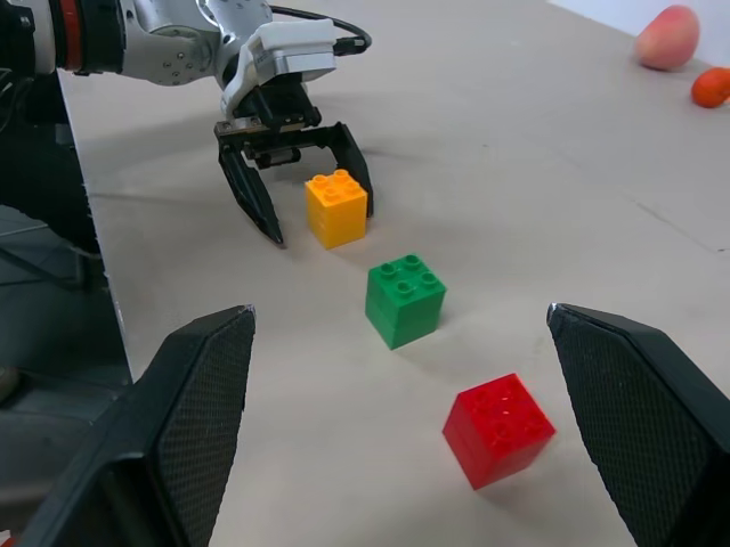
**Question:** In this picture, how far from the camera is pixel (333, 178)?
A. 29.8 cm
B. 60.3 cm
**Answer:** A. 29.8 cm

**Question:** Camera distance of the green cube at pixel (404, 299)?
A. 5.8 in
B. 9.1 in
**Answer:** B. 9.1 in

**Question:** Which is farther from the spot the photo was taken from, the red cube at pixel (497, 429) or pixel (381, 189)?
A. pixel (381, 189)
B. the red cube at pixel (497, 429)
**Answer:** A. pixel (381, 189)

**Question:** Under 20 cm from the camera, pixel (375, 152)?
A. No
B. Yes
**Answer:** A. No

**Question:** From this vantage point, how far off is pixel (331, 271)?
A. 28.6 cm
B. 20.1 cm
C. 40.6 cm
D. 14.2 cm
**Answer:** A. 28.6 cm

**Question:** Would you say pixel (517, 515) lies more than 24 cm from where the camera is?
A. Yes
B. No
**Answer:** B. No

